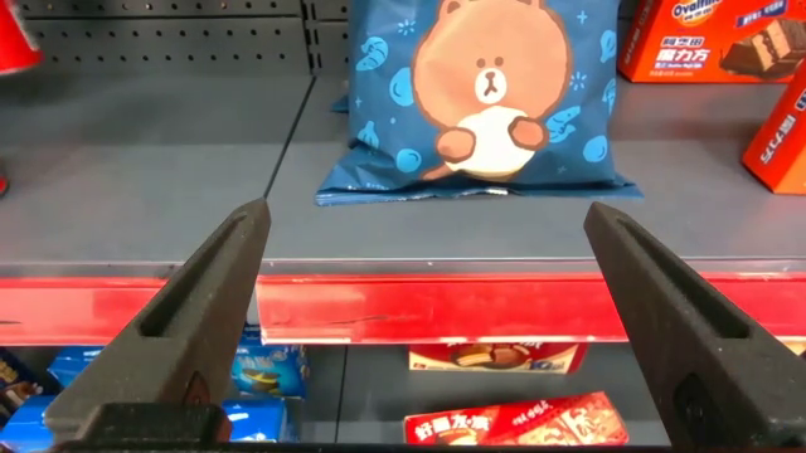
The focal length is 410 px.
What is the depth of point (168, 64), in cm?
45.4
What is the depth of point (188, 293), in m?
0.085
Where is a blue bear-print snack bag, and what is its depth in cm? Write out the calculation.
Position in the image: (482, 76)
Edges: (349, 102), (614, 94)
Size in pixels = √((614 - 349)² + (102 - 94)²) = 265 px
Actual size ≈ 16.7 cm
Distance = focal length × actual size / size in pixels = 410 × 16.7 / 265 = 25.8 cm
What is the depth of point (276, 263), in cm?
23.2
